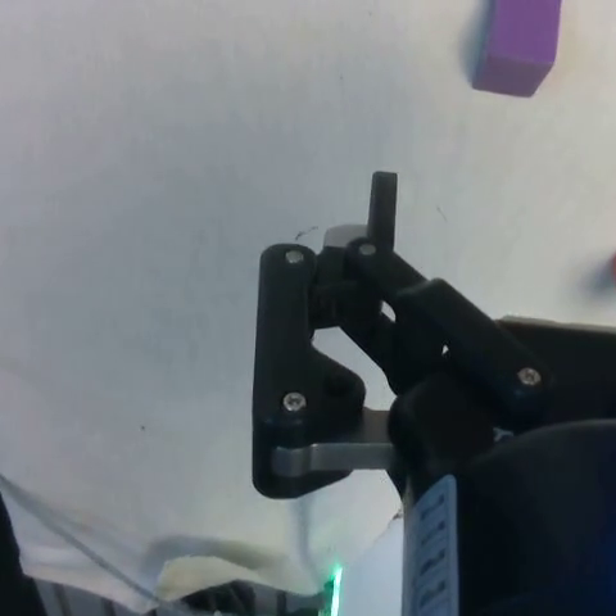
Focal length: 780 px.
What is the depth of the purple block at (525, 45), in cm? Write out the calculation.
Real span ≈ 3.0 cm
Edge pixels: (487, 38), (556, 52)
Apparent span = √((556 - 487)² + (52 - 38)²) = 70 px
Distance = focal length · real span / apparent span = 780 · 3.0 / 70 = 33.4 cm
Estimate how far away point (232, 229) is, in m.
0.43
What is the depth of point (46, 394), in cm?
52.7
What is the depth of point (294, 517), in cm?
60.9
